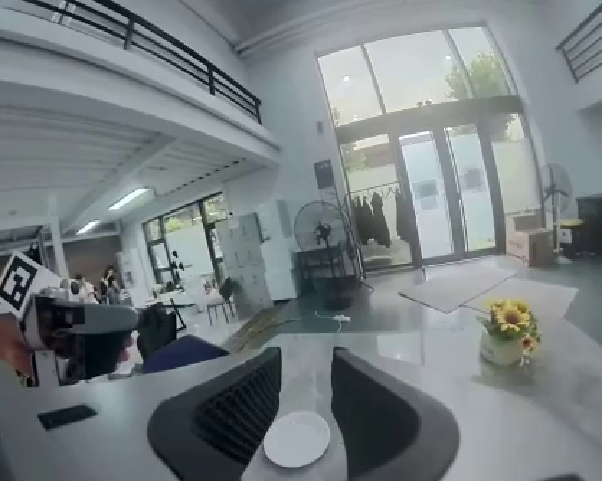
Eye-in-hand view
Compute the depth of the point at [455, 162] in camera coordinates. A rough figure will do. Tell me briefly. Answer: Close to 3.1 meters.
Let me know the depth of the point at [277, 97]. A rough figure will do. Answer in a sentence. Answer: The point at [277, 97] sits about 3.5 meters away.
Please estimate how far the point at [360, 141] lies from the point at [270, 180]. A rough figure will do. Answer in a sentence. Answer: I get 1.8 meters.
What's the distance from my viewpoint to the point at [375, 46]? A rough figure will do. Tell me briefly. Answer: Roughly 3.1 meters.
